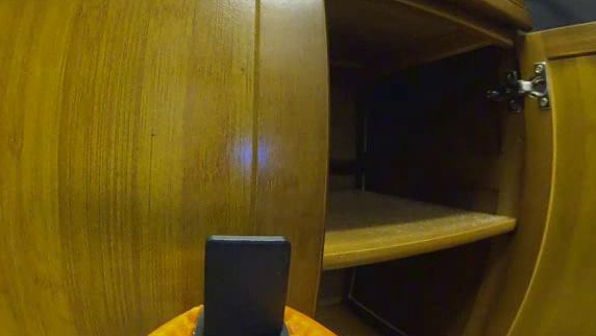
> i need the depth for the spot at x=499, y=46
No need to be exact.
~12 in
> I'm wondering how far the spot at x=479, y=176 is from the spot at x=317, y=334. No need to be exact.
~13 in
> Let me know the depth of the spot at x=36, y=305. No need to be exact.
~5 in
